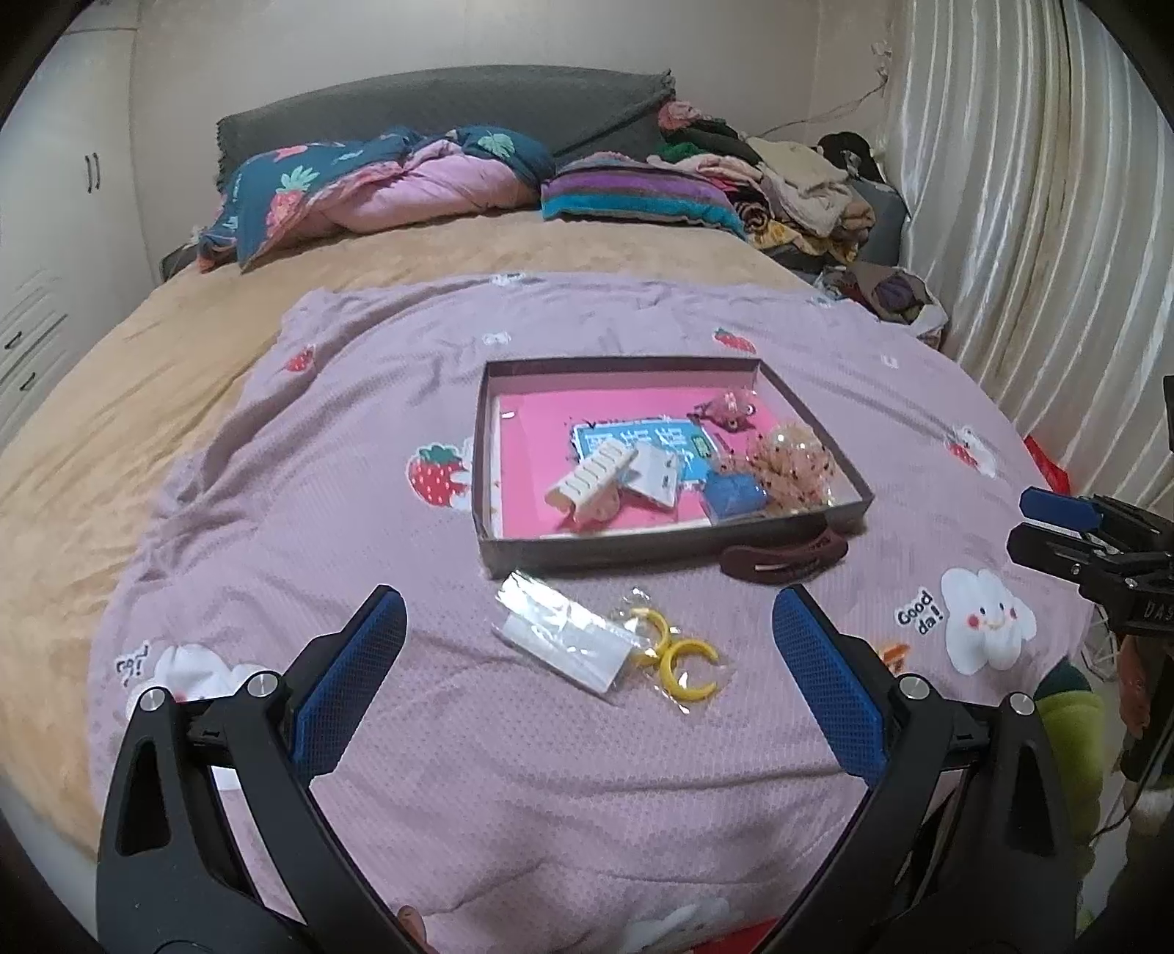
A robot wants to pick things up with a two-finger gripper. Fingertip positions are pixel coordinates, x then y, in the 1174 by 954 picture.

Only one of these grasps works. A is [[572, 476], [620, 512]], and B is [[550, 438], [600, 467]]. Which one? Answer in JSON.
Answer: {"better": "A", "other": "finger_hits_object"}

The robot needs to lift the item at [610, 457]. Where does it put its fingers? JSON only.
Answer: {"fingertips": [[563, 470], [630, 518]]}

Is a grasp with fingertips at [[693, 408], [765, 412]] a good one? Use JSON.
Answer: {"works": true}

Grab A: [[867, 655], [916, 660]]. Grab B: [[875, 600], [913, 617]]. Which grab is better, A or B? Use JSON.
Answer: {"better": "A", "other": "misses"}

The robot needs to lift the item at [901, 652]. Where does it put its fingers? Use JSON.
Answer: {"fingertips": [[861, 674], [919, 642]]}

